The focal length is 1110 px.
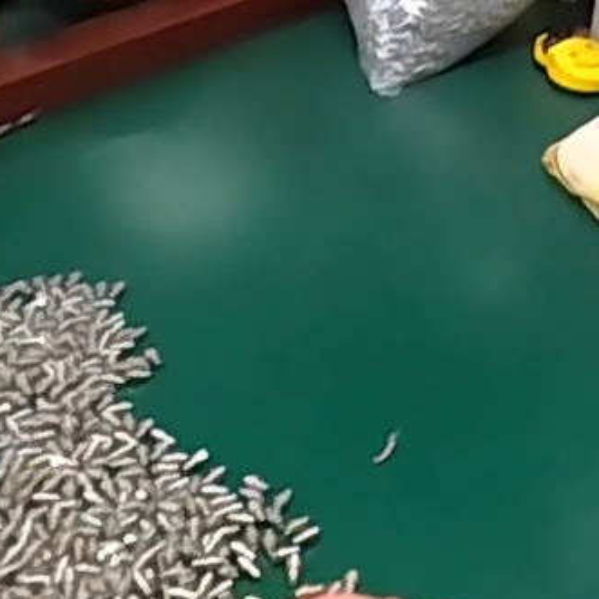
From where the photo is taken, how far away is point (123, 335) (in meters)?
0.483

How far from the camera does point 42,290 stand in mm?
509

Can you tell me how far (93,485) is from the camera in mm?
418

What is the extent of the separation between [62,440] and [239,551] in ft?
0.288

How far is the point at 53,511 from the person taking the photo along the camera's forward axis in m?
0.408

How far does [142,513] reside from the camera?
406mm

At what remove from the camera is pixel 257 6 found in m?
0.724

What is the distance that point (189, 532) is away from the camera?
1.302 feet

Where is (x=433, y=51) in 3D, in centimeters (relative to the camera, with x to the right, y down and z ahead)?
(8.1, -15.1, 66.5)

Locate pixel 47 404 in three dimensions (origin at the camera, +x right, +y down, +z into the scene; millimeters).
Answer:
(-99, 41, 448)

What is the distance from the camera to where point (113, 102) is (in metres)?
0.656

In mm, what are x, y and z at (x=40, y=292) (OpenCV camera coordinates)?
(-115, -3, 507)

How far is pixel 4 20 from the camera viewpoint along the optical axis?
0.710 metres
